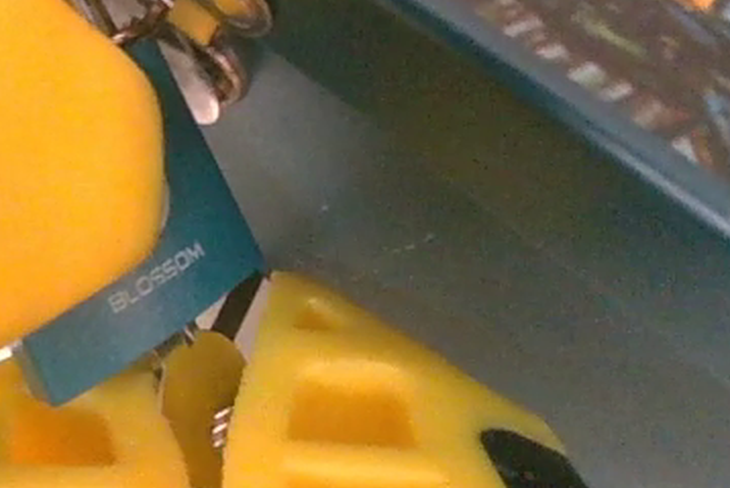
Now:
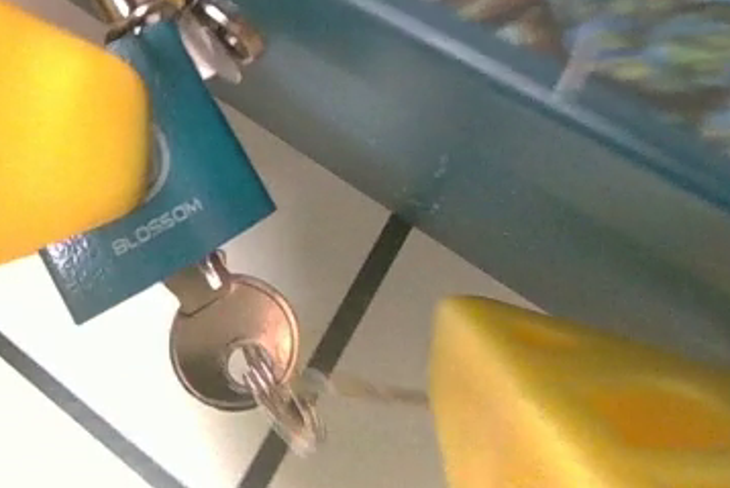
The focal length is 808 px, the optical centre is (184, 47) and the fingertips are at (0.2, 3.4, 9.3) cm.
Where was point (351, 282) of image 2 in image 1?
[242, 316]
